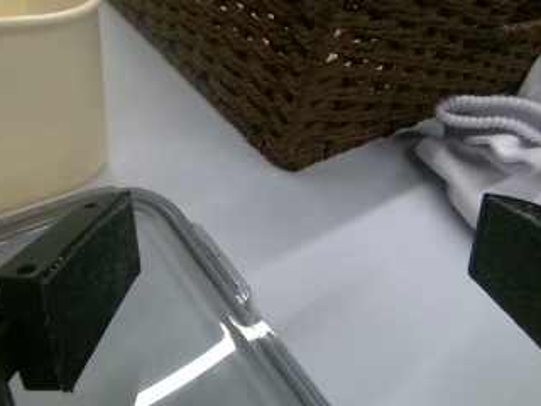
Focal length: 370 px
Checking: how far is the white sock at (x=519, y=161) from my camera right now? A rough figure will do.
18 centimetres
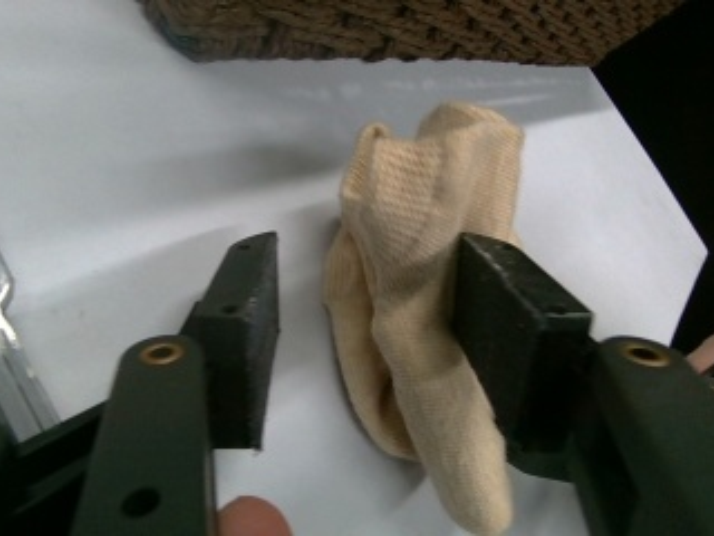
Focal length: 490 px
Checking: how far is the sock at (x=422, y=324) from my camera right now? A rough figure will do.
9 centimetres
